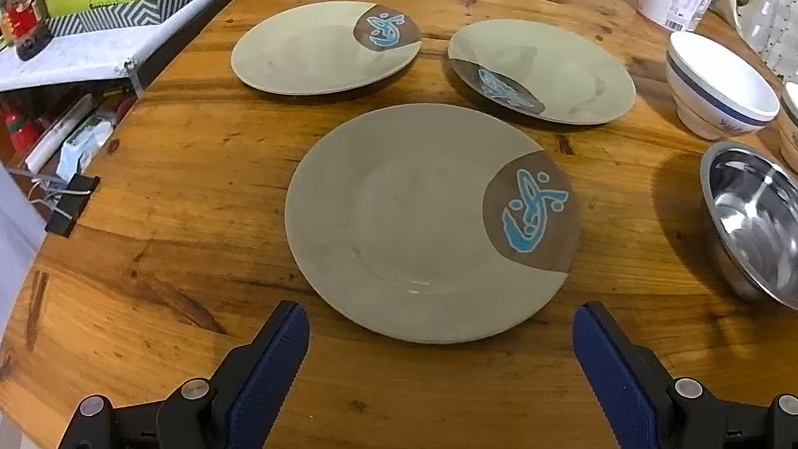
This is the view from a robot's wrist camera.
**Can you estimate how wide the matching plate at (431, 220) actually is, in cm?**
Looks like 14.7 centimetres.

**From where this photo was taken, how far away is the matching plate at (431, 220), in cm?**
The matching plate at (431, 220) sits about 20.4 centimetres away.

